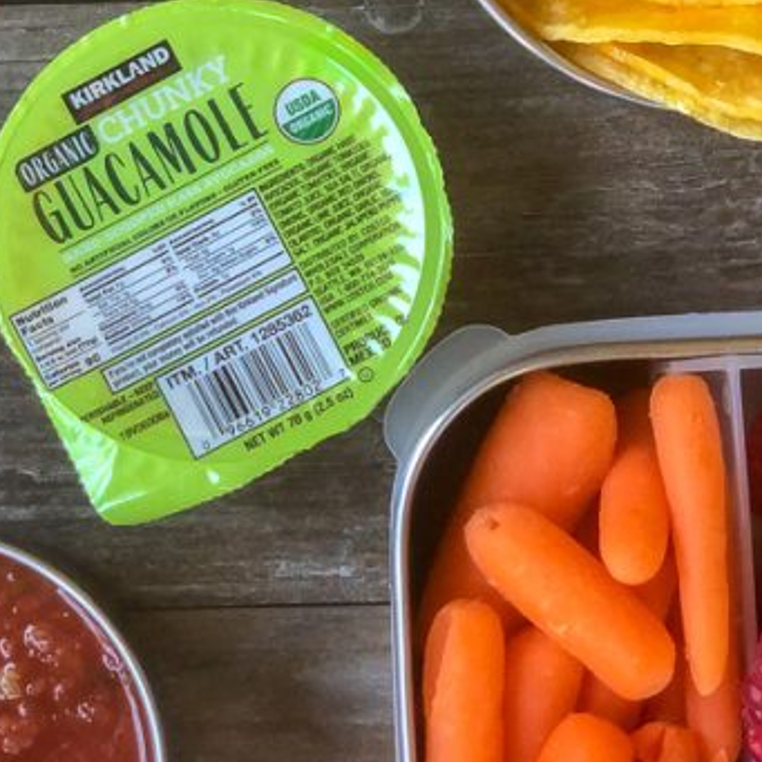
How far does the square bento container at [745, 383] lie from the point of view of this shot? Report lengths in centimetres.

39.9

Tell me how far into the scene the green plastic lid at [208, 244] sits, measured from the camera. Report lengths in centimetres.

37.8

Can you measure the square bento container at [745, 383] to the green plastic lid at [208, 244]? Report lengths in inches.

3.5

